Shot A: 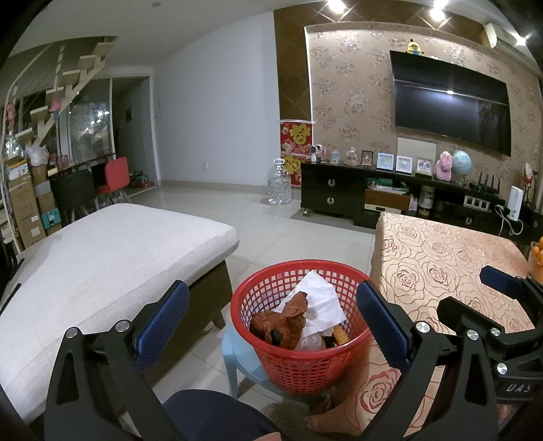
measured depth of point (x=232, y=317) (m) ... 0.24
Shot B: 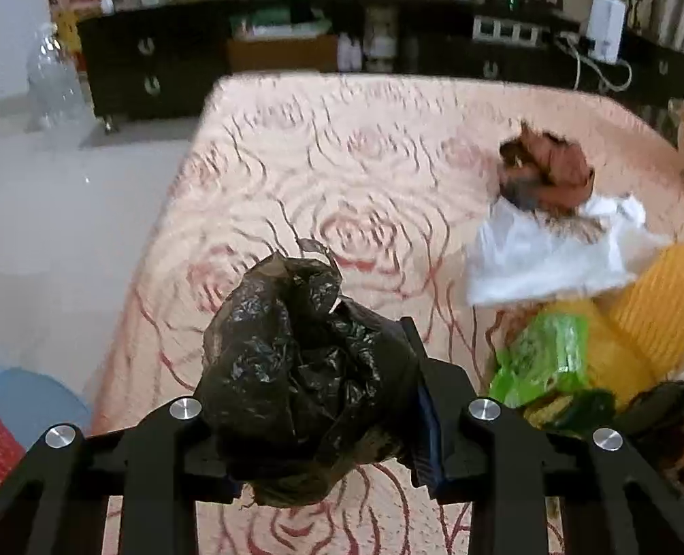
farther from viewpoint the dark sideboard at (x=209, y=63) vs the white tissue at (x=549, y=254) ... dark sideboard
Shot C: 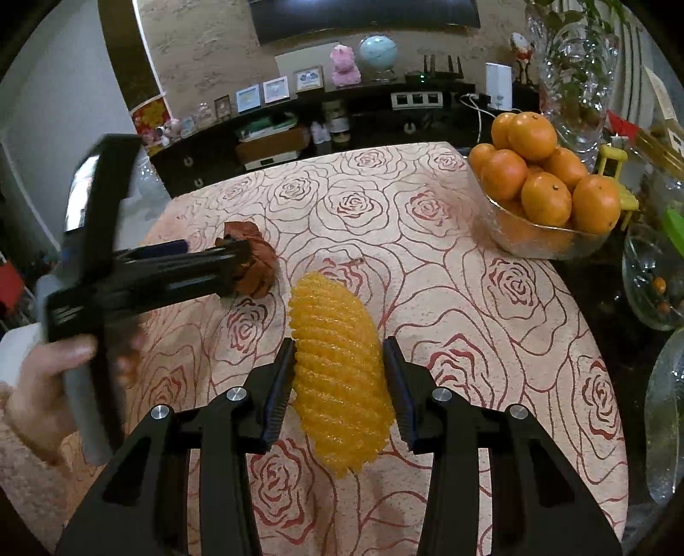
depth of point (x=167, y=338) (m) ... 0.25
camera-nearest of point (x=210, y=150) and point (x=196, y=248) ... point (x=196, y=248)
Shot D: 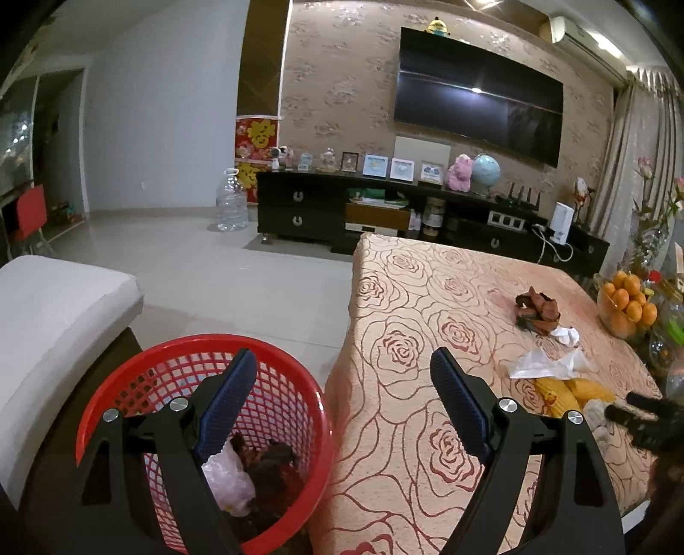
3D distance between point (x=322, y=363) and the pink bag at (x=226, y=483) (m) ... 0.67
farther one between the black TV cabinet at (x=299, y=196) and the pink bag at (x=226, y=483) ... black TV cabinet
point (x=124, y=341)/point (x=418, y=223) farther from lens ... point (x=418, y=223)
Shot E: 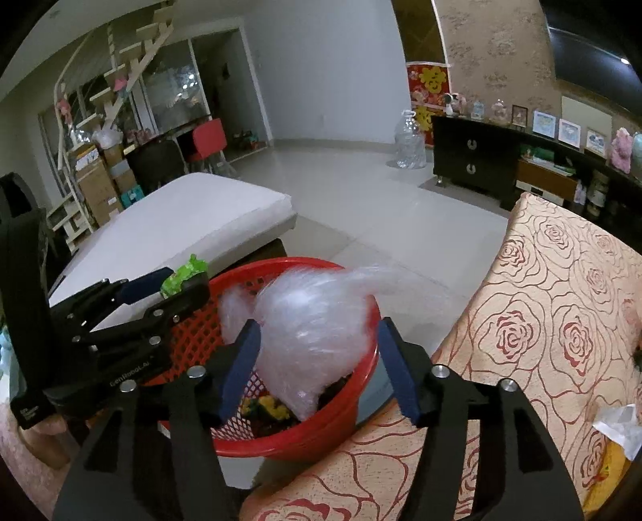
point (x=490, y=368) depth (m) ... 0.17
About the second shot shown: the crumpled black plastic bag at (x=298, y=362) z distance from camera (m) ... 0.09
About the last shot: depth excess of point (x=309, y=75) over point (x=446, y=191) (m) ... 0.81
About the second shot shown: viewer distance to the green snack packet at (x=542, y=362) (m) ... 0.19
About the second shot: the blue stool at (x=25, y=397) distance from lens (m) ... 0.30
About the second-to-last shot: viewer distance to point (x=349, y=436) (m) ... 0.21
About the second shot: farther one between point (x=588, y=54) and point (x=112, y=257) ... point (x=588, y=54)
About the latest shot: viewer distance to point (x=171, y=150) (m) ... 1.75
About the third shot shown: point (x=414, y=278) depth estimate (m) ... 0.24
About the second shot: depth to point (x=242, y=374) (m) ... 0.08
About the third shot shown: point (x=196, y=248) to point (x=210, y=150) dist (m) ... 1.07
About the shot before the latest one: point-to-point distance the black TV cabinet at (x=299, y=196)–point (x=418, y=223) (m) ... 0.73
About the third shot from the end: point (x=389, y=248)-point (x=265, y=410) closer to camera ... point (x=265, y=410)
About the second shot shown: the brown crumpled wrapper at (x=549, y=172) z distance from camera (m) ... 0.30
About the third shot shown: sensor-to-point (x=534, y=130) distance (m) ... 0.15
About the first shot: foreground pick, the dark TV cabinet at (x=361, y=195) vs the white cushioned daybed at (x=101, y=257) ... white cushioned daybed
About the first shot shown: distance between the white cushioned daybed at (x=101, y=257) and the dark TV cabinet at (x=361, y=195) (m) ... 1.54
